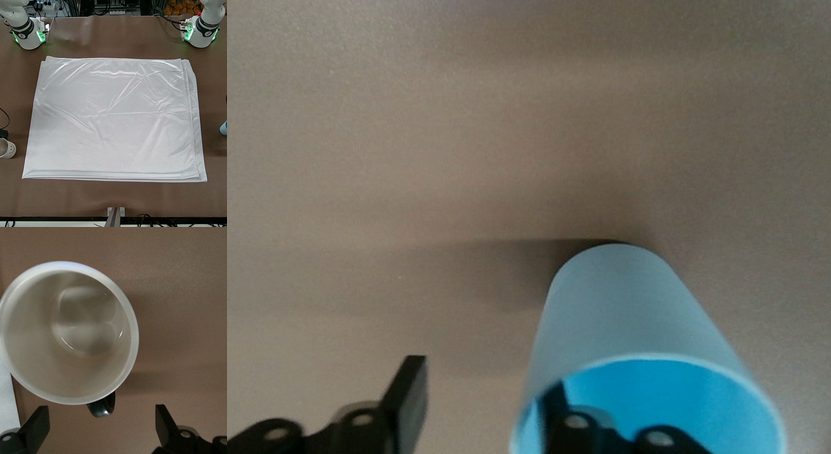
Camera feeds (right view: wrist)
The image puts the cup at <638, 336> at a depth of 12.9 cm.
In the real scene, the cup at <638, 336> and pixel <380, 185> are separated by 11.8 cm, point to point.
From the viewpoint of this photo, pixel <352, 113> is 17.6 cm away.
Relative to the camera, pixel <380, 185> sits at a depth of 18.8 cm.
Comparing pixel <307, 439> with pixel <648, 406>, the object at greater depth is pixel <648, 406>.
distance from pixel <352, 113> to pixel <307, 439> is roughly 11.6 cm
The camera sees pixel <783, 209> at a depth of 19.0 cm.
